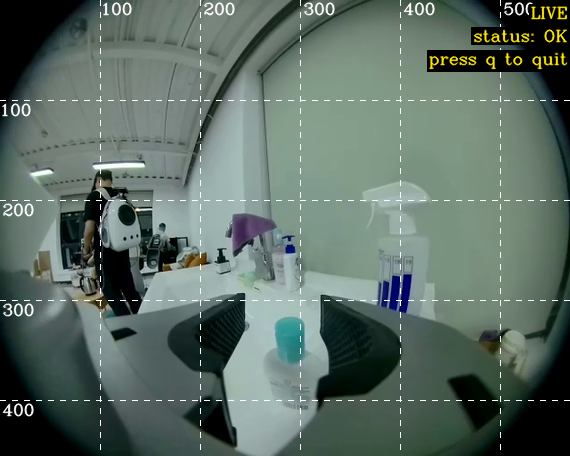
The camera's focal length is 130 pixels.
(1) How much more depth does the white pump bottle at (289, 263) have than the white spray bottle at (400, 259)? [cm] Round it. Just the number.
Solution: 28
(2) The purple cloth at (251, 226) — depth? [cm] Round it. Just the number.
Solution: 47
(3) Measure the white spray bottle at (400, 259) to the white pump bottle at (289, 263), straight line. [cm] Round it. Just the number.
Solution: 30
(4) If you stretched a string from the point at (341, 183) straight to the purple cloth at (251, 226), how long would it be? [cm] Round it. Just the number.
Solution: 41
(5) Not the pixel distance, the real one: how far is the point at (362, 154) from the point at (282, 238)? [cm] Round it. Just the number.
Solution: 46
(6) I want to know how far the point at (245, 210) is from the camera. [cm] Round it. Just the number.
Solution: 77
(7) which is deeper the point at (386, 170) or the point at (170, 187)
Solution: point at (170, 187)
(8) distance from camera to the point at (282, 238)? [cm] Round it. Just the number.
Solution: 41
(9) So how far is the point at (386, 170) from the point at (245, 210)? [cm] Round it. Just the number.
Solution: 71
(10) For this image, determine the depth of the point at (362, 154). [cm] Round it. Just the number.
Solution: 45
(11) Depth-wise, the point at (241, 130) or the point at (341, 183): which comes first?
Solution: point at (341, 183)
